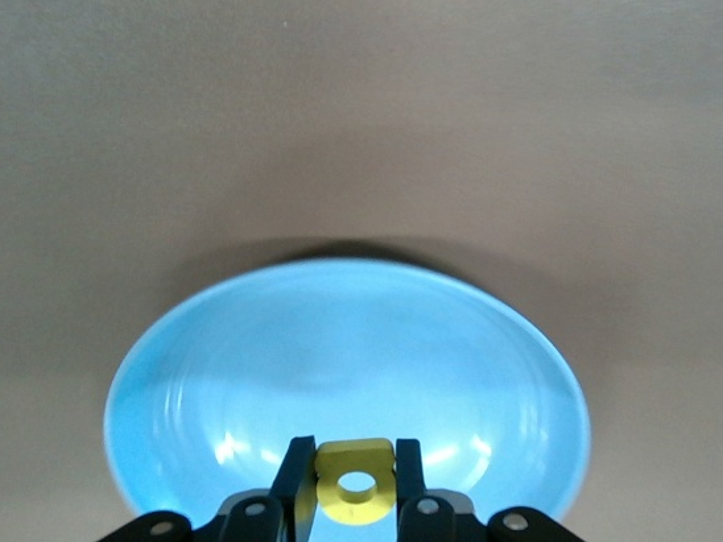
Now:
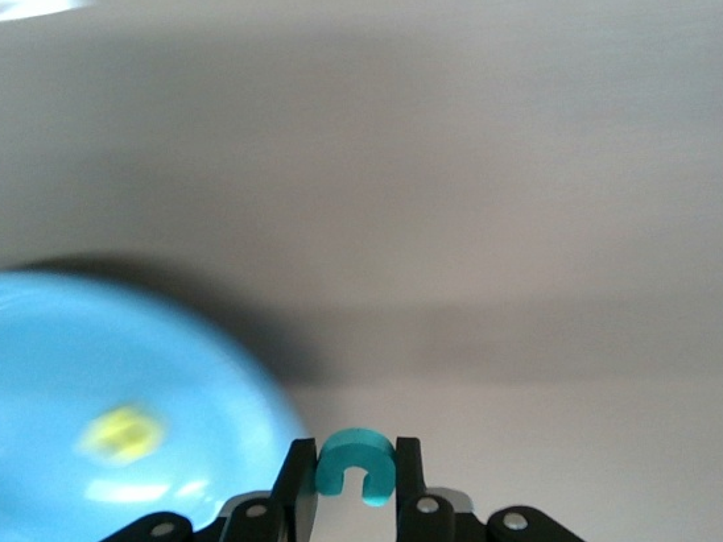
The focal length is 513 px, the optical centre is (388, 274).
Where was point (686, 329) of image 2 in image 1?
out of view
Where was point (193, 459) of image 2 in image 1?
[445, 446]
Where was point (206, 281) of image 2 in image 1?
[514, 265]
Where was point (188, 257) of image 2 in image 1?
[502, 240]
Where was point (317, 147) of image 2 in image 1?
[675, 127]
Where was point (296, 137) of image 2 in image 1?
[656, 117]
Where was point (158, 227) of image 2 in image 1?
[481, 208]
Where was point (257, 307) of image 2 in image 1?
[559, 292]
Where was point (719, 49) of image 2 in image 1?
out of view
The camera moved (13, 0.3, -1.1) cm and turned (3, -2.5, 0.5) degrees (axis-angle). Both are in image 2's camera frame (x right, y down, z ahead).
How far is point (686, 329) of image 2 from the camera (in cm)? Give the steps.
In image 1: out of view, so can't triangulate
Depth by eye ≈ 21.1 cm
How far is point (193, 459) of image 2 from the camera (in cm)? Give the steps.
In image 1: (445, 446)
Lens distortion: small
Without the rotation = (445, 446) rotated by (-3, 2.5, -0.5) degrees = (471, 477)
Shift in x = 471 − 193 = 278 px
Pixels from centre = 471 − 388 = 83 px
Depth = (focal length × move right − pixels from centre × move ahead) ÷ shift = (513 × 13 − 83 × (-1.1)) ÷ 278 = (6669 − (-91.3)) ÷ 278 = 6760.3 ÷ 278 = 24.3 cm
